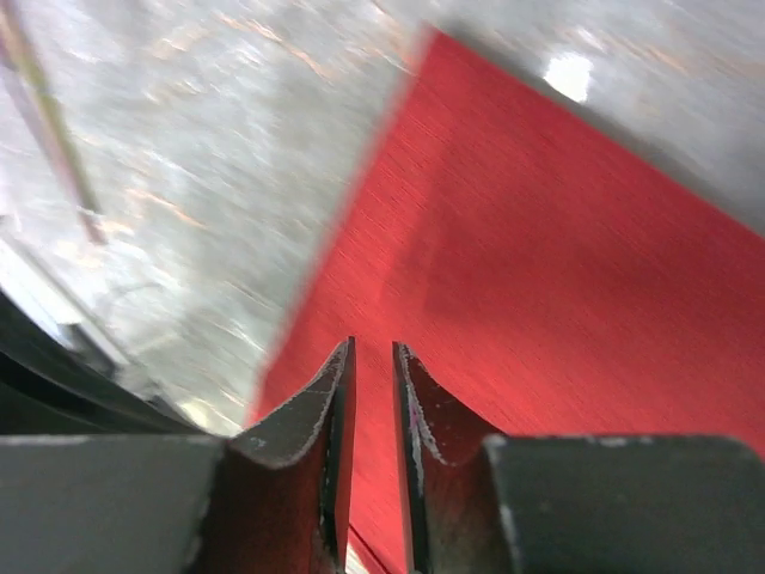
**Question:** How far sideways must you move the gripper to be aligned with the red fabric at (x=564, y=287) in centimetres? Digits only. Positive means right.
**Answer:** 6

**Question:** how far forward must the claw go to be level with the red fabric
(Unit: centimetres) Digits only.
**Answer:** 2

